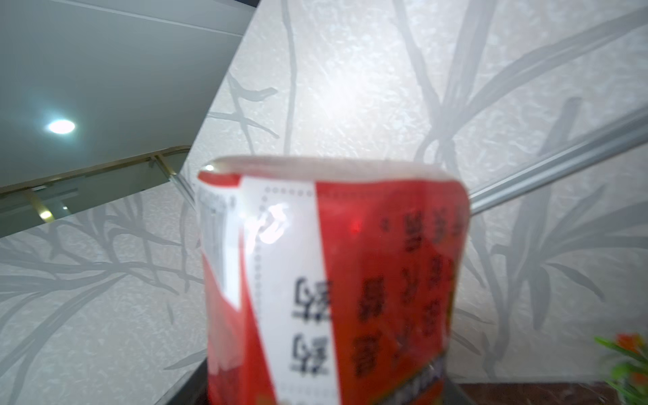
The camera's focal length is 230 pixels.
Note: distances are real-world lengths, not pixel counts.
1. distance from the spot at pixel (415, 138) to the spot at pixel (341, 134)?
I'd say 15.4 cm.
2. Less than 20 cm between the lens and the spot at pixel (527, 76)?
no
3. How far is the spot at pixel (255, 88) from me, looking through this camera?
I'd estimate 57.1 cm.
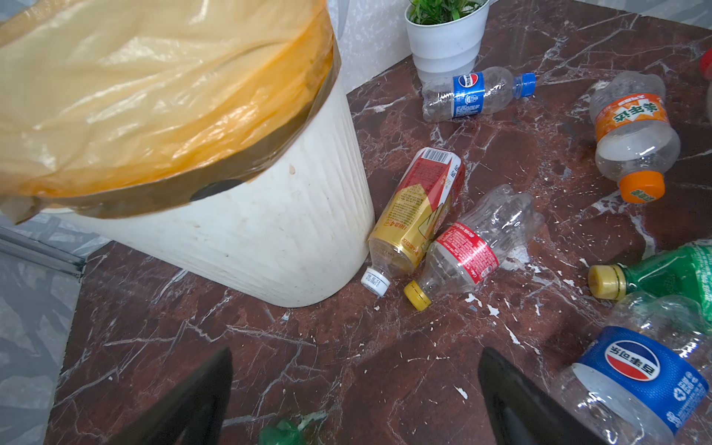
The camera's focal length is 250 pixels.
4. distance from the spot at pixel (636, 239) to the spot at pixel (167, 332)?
I'd say 60.6 cm.
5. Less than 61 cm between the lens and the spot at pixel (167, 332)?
yes
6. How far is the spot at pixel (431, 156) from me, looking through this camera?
I'd estimate 31.2 cm.
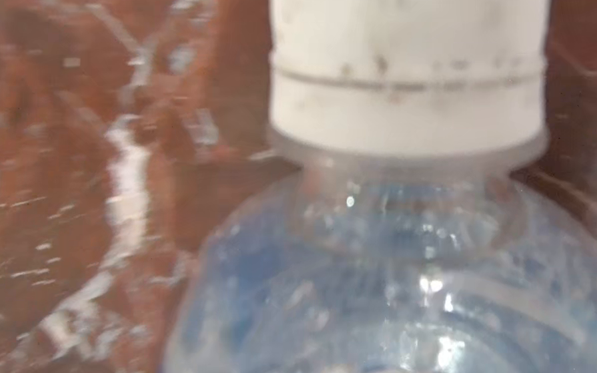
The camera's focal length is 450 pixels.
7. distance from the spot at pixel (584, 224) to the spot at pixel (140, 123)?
I'd say 12.5 cm.
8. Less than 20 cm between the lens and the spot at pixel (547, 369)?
yes
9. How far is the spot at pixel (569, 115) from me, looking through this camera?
I'd estimate 9.0 cm.
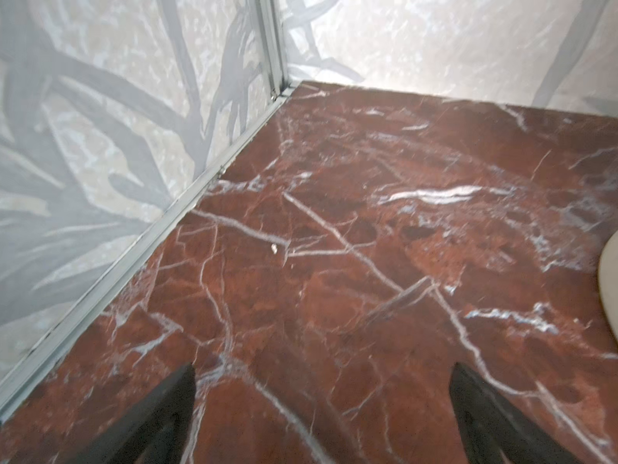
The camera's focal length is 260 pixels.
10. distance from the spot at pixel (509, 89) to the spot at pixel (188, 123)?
I'd say 42.1 cm.
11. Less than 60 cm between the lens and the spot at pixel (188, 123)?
yes
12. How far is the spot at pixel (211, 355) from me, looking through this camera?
I'd estimate 17.3 cm.
